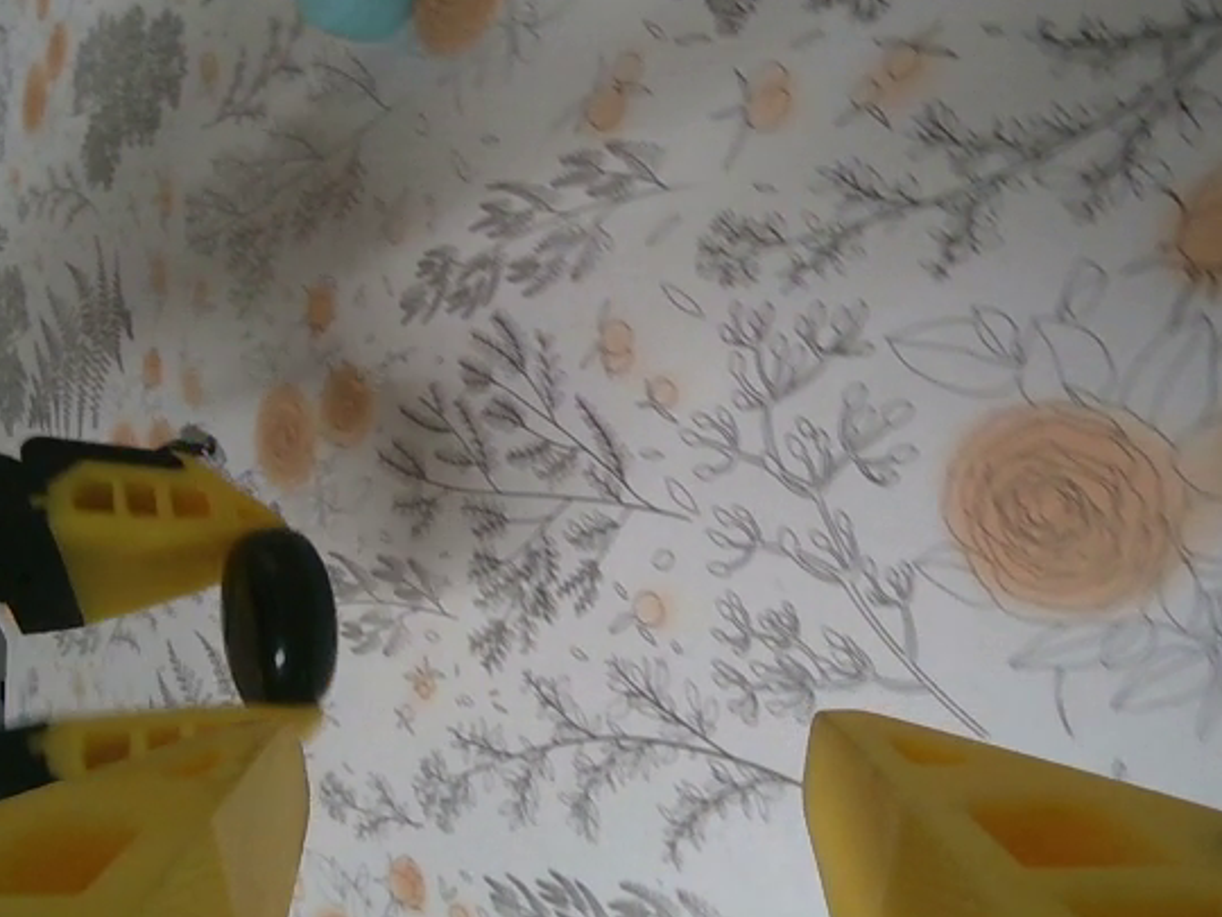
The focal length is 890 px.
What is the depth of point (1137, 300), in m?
0.15
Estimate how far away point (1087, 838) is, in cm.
7.0
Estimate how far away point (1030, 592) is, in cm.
16.5
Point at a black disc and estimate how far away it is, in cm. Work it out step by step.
Position in the image: (279, 610)
Opposite edges: (279, 530), (279, 703)
Apparent span = 703 - 530 = 173 px
Actual span ~ 4.2 cm
Depth = focal length * actual span / apparent span = 890 * 4.2 / 173 = 21.6 cm
